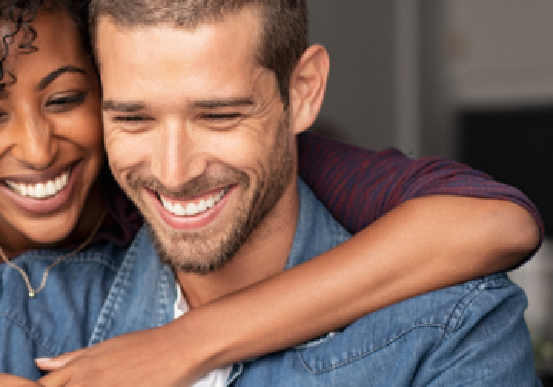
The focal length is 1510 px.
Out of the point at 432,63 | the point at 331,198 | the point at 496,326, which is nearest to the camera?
the point at 496,326

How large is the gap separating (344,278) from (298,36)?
0.27 metres

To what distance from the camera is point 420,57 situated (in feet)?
26.9

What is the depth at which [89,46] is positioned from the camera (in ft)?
5.78

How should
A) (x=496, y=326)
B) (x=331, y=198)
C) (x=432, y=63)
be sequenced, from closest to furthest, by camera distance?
(x=496, y=326) < (x=331, y=198) < (x=432, y=63)

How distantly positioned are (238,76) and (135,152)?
13 centimetres

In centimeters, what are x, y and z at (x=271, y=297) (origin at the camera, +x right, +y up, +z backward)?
(-1, -10, -150)

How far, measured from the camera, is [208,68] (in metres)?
1.46

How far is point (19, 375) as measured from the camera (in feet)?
5.27

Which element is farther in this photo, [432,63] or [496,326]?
[432,63]

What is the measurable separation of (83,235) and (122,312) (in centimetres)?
18

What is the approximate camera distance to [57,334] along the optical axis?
165 cm

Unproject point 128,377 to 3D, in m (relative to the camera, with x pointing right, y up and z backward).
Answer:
(-0.14, -0.18, -1.46)

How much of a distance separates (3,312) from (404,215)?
46 cm

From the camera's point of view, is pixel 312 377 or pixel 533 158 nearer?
pixel 312 377

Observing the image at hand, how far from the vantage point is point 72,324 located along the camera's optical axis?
166 cm

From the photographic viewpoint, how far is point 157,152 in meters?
1.48

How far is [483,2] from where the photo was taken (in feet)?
28.0

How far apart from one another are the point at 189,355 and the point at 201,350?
0.01 meters

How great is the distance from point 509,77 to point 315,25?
5.49 feet

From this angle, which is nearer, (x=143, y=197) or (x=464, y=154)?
(x=143, y=197)

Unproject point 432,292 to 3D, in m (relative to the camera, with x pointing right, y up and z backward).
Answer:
(0.15, -0.10, -1.50)

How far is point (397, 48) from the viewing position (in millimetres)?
8133
